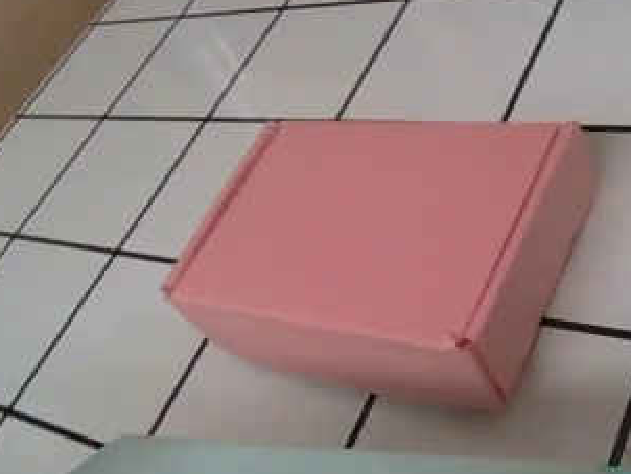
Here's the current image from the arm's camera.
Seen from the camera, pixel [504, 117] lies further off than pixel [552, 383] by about 9.9 cm.
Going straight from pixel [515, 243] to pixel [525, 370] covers 5.1 cm.
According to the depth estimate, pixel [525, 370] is 29.7 cm from the camera.
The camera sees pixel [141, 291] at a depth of 43.7 cm.
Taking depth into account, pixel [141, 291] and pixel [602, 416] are 25.3 cm apart.
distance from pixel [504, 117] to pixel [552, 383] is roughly 14.7 cm
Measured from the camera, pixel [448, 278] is 28.4 cm away.
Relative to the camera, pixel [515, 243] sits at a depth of 27.9 cm.
